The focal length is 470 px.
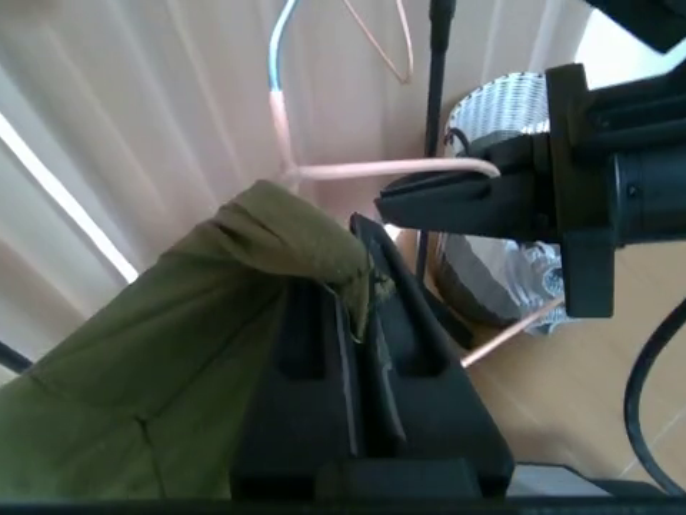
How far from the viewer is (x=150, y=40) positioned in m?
0.616

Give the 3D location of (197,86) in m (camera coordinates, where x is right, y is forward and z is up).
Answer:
(-0.225, 0.707, 0.264)

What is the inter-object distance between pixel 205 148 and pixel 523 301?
624 millimetres

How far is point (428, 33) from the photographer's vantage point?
93.2 cm

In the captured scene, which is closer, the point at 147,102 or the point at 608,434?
the point at 147,102

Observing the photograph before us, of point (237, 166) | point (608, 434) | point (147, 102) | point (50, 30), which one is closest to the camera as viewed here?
point (50, 30)

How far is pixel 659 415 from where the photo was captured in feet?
3.639

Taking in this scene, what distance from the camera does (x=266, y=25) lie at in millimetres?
707

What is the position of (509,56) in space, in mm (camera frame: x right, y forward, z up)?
(418, 1217, 510)

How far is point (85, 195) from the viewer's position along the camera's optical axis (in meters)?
0.659

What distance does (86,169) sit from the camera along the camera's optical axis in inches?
25.21

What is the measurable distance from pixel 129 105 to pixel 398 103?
577mm

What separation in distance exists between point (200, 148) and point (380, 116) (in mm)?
418

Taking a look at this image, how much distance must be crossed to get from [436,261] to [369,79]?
511 millimetres

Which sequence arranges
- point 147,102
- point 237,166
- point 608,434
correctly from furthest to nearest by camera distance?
point 608,434 → point 237,166 → point 147,102

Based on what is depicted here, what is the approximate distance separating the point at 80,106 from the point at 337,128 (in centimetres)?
49.3

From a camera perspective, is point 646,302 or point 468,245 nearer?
point 468,245

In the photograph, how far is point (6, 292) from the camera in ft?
2.400

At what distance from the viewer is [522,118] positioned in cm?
118.4

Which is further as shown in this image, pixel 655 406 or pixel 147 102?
pixel 655 406

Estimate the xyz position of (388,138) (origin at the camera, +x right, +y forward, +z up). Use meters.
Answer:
(0.099, 1.085, 0.274)

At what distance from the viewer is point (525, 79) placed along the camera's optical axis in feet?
3.636

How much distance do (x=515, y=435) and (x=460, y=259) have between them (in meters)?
0.413
